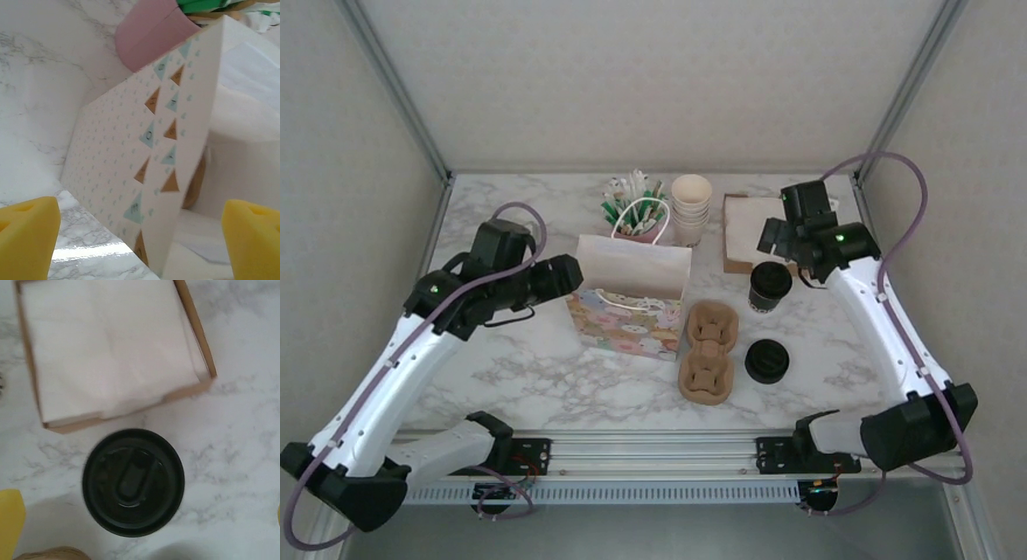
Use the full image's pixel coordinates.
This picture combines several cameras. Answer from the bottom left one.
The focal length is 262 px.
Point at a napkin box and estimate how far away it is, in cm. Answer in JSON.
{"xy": [110, 336], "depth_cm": 32.6}
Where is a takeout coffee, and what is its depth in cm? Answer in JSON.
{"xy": [133, 481], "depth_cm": 20.9}
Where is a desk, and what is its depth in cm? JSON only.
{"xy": [256, 441], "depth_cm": 33.2}
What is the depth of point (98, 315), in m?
0.332
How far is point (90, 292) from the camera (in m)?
0.340
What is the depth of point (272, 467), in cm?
32.4
